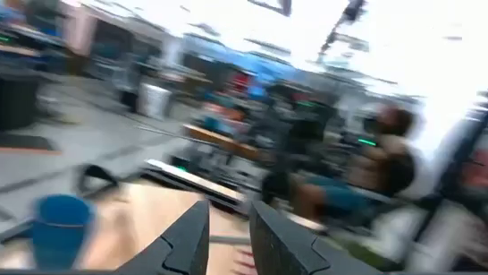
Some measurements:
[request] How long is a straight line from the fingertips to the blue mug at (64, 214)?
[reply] 39.0 cm
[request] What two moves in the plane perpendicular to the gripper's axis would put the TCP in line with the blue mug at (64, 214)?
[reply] 22.1 cm left / 16.1 cm down
